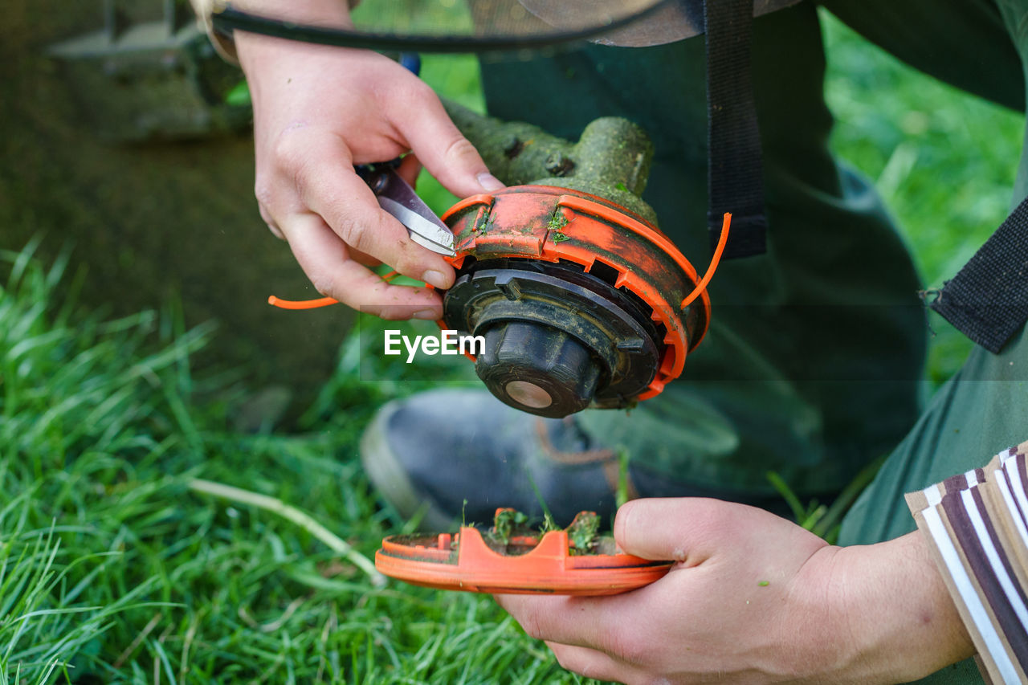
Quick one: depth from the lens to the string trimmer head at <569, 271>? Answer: roughly 15.9 in
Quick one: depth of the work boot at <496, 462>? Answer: roughly 25.5 in
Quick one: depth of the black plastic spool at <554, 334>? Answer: roughly 16.1 in
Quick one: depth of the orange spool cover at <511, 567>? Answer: roughly 16.4 in
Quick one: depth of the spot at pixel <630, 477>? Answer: roughly 24.6 in
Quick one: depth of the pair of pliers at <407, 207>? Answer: roughly 17.6 in
